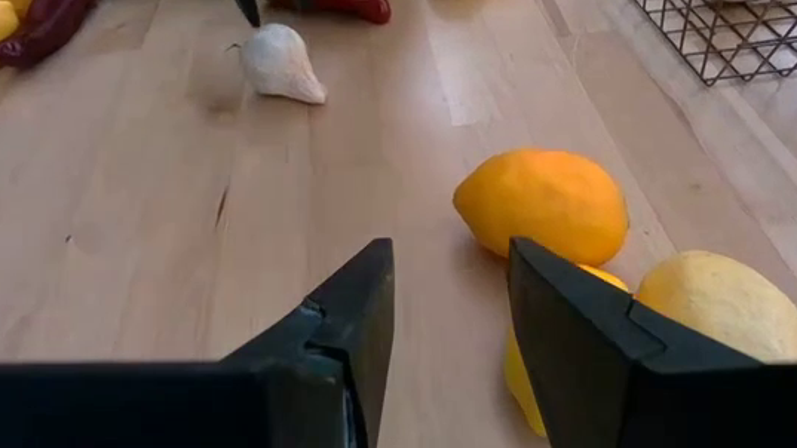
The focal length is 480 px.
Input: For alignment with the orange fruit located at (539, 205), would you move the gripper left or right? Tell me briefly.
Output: Easy: right.
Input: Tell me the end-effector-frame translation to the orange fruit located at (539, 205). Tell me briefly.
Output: You'd move 49 mm right, 28 mm down and 97 mm forward.
